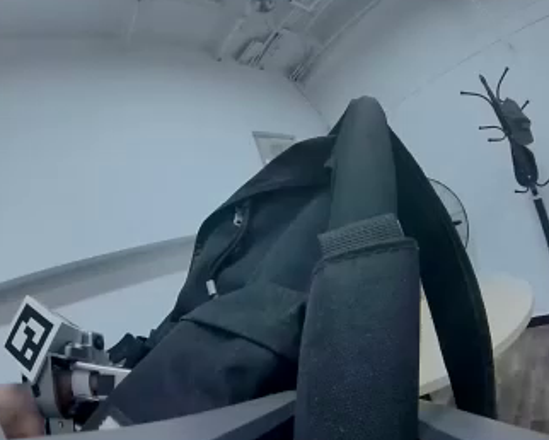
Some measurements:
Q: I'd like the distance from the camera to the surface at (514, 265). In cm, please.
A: 134
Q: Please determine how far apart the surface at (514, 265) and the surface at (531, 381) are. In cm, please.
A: 89
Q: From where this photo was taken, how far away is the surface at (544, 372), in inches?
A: 30
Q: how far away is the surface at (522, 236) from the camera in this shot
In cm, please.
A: 130
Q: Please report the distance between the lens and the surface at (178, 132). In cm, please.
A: 179
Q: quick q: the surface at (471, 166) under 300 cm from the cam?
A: Yep.
